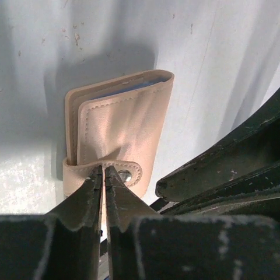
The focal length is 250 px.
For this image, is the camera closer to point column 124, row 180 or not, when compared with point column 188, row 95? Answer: Yep.
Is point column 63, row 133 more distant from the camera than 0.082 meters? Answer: Yep.
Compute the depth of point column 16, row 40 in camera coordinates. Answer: From the lens, point column 16, row 40 is about 0.093 meters away.
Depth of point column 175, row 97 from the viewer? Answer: From where the picture was taken, point column 175, row 97 is about 0.212 meters away.
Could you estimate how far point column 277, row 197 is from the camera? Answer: The range from the camera to point column 277, row 197 is 0.107 meters.
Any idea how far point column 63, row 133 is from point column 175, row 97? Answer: distance from point column 63, row 133 to point column 175, row 97 is roughly 0.109 meters
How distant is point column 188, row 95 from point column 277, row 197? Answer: Going straight from point column 277, row 197 to point column 188, row 95 covers 0.137 meters.
